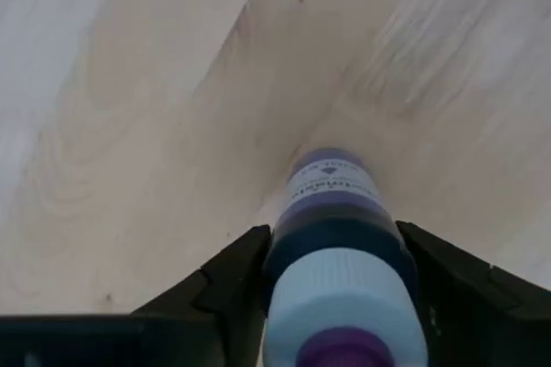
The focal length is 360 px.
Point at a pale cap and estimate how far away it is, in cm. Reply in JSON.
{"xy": [339, 257], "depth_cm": 7.0}
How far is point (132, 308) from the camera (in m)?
0.170
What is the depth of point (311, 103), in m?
0.140
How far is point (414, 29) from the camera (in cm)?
13.0
